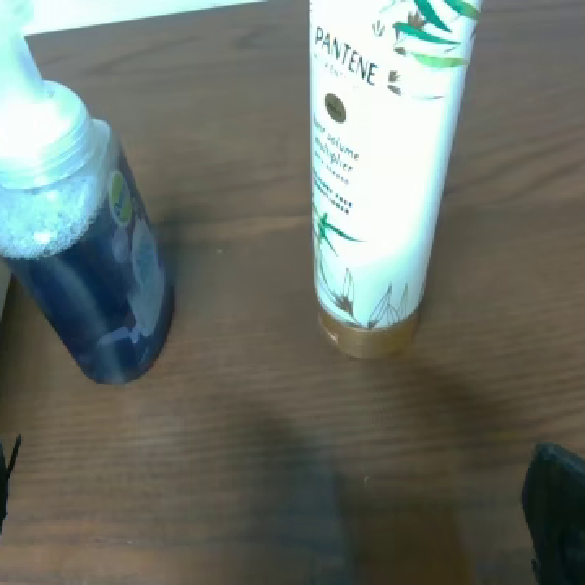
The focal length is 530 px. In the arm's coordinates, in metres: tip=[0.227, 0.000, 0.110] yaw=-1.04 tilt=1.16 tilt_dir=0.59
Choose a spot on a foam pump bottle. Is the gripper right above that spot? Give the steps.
Foam pump bottle: at (67, 220)
Going straight down, the gripper lands: below the image
Gap right in the image ≈ -0.075 m
Gap up in the image ≈ 0.108 m
Image right, in the arm's axes = (cos(yaw), sin(yaw)) = (cos(-1.04), sin(-1.04)) = (0.506, -0.862)
Image up, in the arm's axes = (-sin(yaw), cos(yaw)) = (0.862, 0.506)
Move = gap right × image right + gap up × image up = -0.075 × (0.506, -0.862) + 0.108 × (0.862, 0.506) = (0.055, 0.119) m
New position = tip + move = (0.227, 0.000) + (0.055, 0.119) = (0.282, 0.119) m
Distance to move = √(0.055² + 0.119²) = 0.131 m
Lined up (within 0.02 m)? 0.131 ≥ 0.02, so no
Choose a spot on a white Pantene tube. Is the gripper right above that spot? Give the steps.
White Pantene tube: at (392, 46)
Going straight down, the gripper lands: below the image
Gap right in the image ≈ 0.037 m
Gap up in the image ≈ 0.103 m
Image right, in the arm's axes = (cos(yaw), sin(yaw)) = (cos(-1.04), sin(-1.04)) = (0.506, -0.862)
Image up, in the arm's axes = (-sin(yaw), cos(yaw)) = (0.862, 0.506)
Move = gap right × image right + gap up × image up = 0.037 × (0.506, -0.862) + 0.103 × (0.862, 0.506) = (0.108, 0.020) m
New position = tip + move = (0.227, 0.000) + (0.108, 0.020) = (0.335, 0.020) m
Distance to move = √(0.108² + 0.020²) = 0.110 m
Lined up (within 0.02 m)? 0.110 ≥ 0.02, so no
